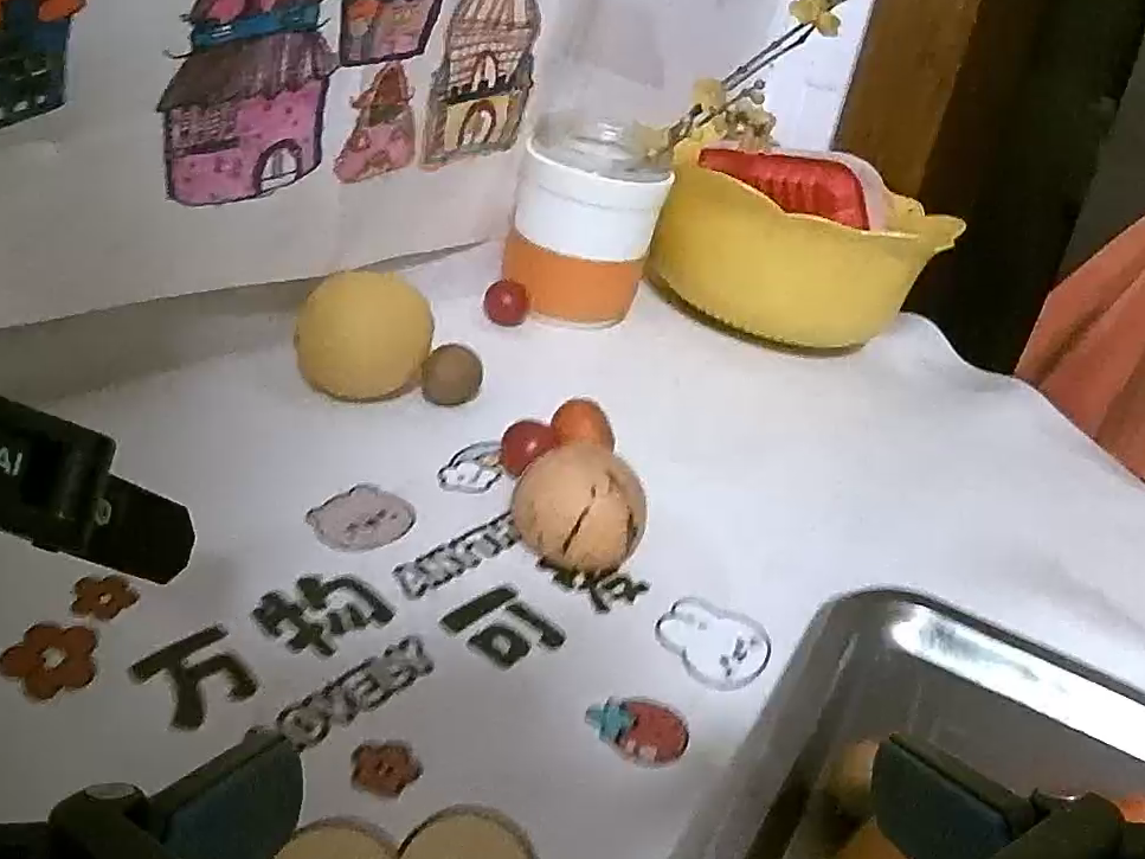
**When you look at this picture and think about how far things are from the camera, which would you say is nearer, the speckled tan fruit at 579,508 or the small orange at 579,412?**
The speckled tan fruit.

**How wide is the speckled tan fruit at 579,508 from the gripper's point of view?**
Maybe 0.047 m.

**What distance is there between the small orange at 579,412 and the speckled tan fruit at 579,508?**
I'd say 0.073 m.

